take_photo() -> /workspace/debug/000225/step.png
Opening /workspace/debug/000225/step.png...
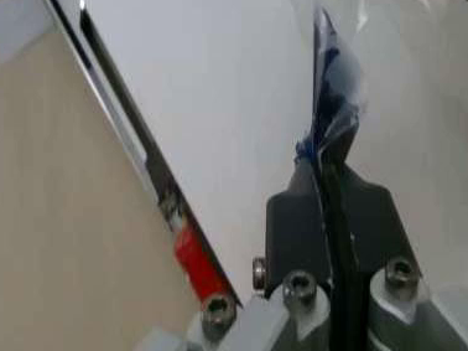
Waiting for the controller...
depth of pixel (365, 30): 39.0 cm
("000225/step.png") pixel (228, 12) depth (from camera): 54.7 cm
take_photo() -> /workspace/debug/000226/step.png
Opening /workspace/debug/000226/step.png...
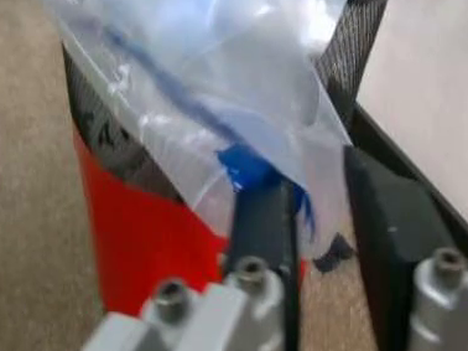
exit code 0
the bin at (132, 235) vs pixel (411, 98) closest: The bin at (132, 235)
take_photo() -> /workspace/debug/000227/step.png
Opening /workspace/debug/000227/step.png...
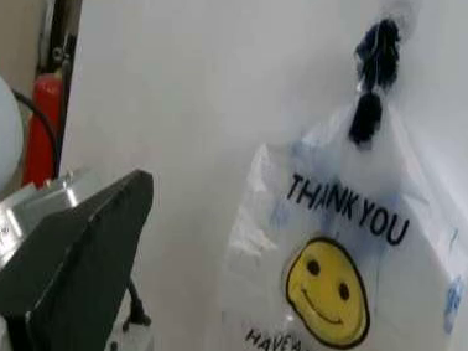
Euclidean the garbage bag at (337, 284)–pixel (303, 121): 16.2 cm
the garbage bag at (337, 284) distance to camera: 43.8 cm
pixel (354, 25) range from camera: 46.1 cm
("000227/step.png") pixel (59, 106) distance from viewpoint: 105.3 cm
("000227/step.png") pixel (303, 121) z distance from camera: 50.9 cm
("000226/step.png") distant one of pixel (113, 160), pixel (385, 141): Pixel (385, 141)
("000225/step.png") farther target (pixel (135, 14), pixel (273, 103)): Pixel (135, 14)
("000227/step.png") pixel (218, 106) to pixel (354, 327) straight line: 32.8 cm
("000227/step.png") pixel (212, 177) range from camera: 62.8 cm
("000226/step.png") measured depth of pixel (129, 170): 24.8 cm
